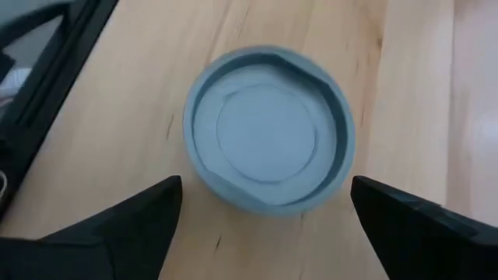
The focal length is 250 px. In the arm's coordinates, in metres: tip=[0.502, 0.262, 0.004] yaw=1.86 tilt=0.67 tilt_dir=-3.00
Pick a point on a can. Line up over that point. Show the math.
Can: pixel (268, 127)
Going straight down, the gripper lands at: (271, 184)
Error right in the picture ≈ -0.004 m
Error up in the picture ≈ 0.020 m
Picture right, in the arm's axes = (cos(yaw), sin(yaw)) = (cos(1.86), sin(1.86)) = (-0.285, 0.958)
Picture up, in the arm's axes = (-sin(yaw), cos(yaw)) = (-0.958, -0.285)
Move = error right · picture right + error up · picture up = -0.004 · (-0.285, 0.958) + 0.020 · (-0.958, -0.285) = (-0.018, -0.010) m
Target = tip + move = (0.502, 0.262) + (-0.018, -0.010) = (0.484, 0.252) m
Distance to move = √((-0.018)² + (-0.010)²) = 0.021 m
Lined up before moving (within 0.02 m)? 0.021 ≥ 0.02, so no
